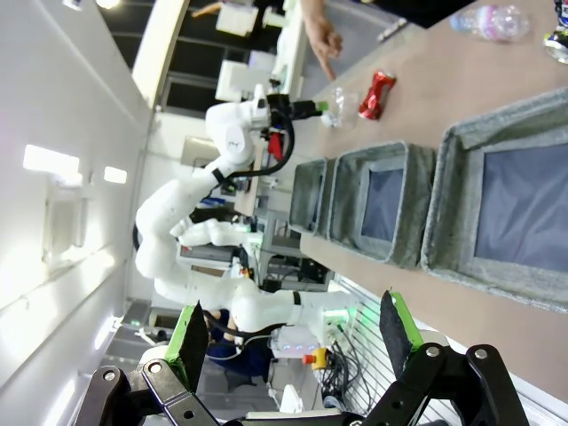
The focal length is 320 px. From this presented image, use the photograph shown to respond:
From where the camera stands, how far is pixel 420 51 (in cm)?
60.2

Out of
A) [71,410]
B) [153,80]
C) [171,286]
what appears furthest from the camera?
[153,80]

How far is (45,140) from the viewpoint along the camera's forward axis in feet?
7.25

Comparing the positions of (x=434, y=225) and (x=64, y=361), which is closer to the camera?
(x=434, y=225)

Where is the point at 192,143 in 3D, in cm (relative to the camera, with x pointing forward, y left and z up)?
(602.9, 175.0, 154.5)

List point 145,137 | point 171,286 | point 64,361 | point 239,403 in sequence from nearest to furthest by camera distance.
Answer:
point 171,286
point 64,361
point 239,403
point 145,137

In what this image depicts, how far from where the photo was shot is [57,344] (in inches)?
102.30

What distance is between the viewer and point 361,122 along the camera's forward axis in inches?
33.81

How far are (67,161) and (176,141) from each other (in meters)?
3.37

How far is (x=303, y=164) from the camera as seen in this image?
1.08 meters

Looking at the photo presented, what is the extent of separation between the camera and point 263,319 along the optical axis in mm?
973

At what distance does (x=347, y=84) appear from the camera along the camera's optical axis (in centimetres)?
98.3

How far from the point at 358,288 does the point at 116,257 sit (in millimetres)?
4901

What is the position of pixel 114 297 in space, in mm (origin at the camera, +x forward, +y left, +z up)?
(4972, 2870, -1284)

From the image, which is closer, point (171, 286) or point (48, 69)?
point (171, 286)

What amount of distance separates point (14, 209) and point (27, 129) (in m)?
0.62

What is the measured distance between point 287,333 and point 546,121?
108.4 centimetres

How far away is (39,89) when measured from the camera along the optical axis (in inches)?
75.39

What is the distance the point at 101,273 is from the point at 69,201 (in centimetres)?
155.0

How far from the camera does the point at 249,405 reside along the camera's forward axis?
151.53 inches

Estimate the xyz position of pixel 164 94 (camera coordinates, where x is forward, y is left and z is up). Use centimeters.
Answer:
(523.9, 210.0, 229.2)

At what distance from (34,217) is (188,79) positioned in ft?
12.92

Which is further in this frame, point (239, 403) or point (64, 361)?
point (239, 403)
